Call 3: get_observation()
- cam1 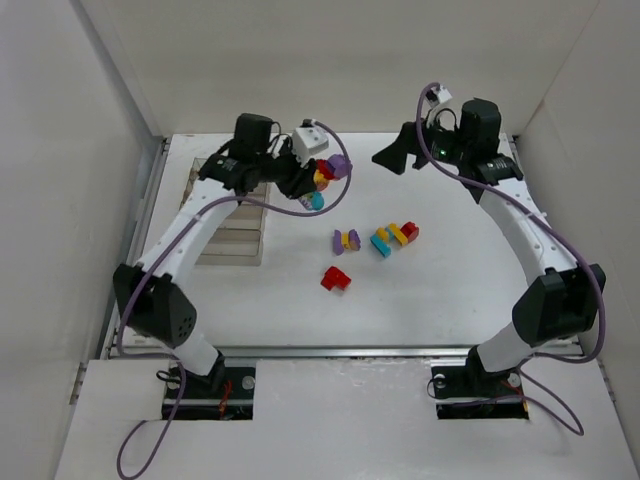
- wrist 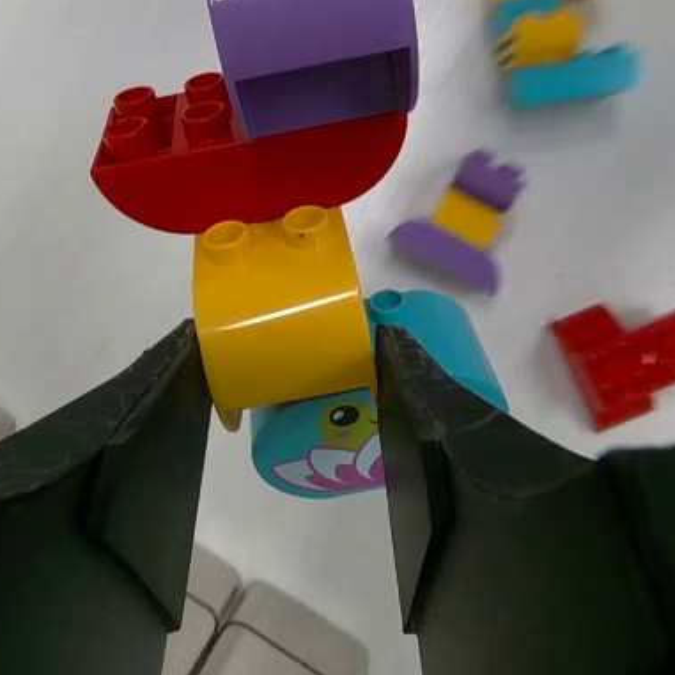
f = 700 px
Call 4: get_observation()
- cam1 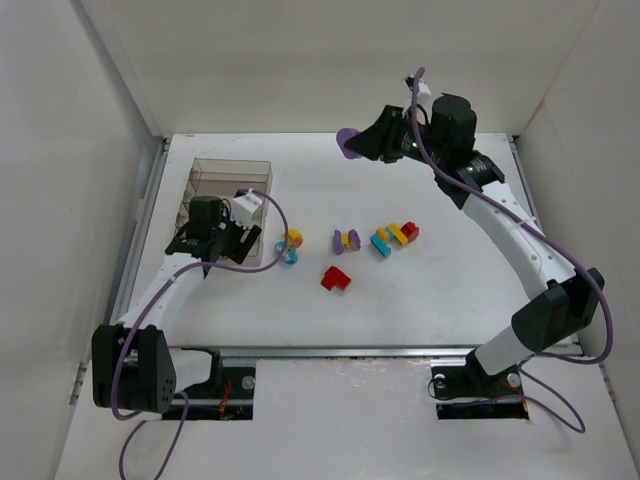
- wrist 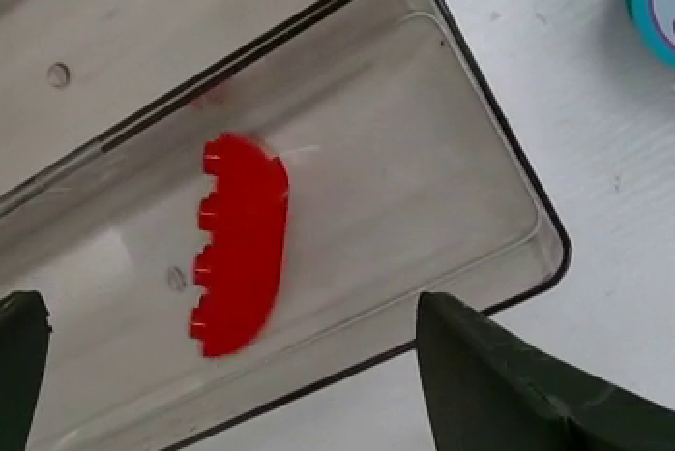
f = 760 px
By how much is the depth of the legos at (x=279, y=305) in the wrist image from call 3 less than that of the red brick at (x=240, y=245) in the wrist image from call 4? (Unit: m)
0.089
